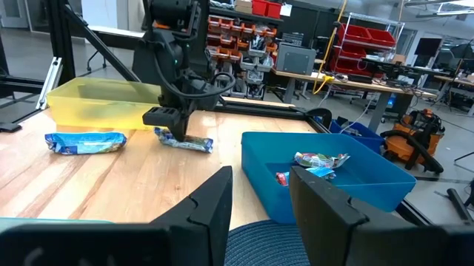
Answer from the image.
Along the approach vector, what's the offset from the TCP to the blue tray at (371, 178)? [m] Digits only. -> 0.308
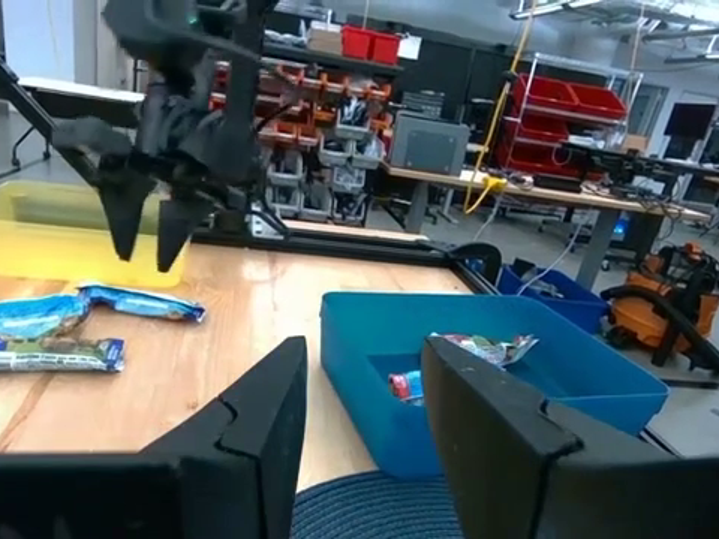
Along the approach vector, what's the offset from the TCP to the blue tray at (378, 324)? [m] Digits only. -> 0.356
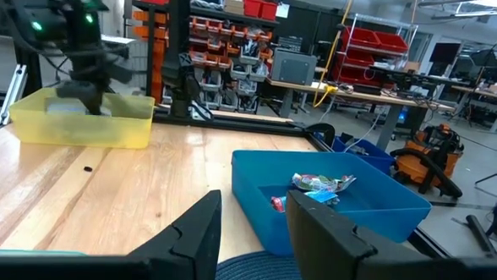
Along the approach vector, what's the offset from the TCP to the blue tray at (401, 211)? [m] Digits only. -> 0.215
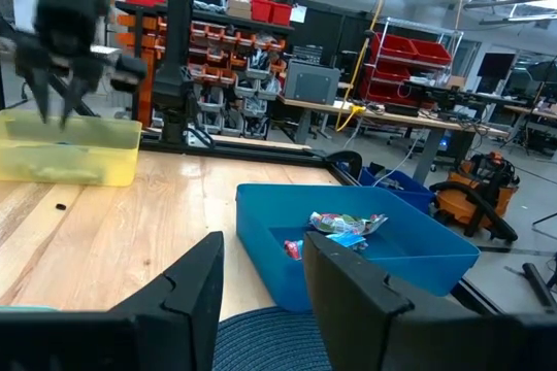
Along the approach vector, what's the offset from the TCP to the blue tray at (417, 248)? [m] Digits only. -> 0.308
